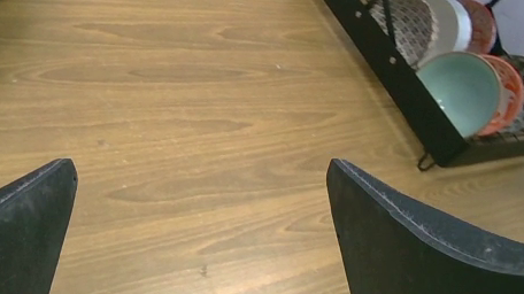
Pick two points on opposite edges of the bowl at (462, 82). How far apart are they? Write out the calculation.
Physical size ≈ 10.7 cm
Opposite edges: (443, 55), (490, 120)
Size in the image = √((490 - 443)² + (120 - 55)²) = 80 px
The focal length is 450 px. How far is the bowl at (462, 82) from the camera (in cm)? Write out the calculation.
Distance from the camera = focal length × physical size / size in the image = 450 × 10.7 / 80 = 60.2 cm
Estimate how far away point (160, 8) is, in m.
0.598
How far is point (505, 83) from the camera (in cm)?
59.2
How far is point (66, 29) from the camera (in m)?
0.512
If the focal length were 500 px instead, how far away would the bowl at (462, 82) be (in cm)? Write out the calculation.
Distance from the camera = focal length × physical size / size in the image = 500 × 10.7 / 80 = 66.9 cm
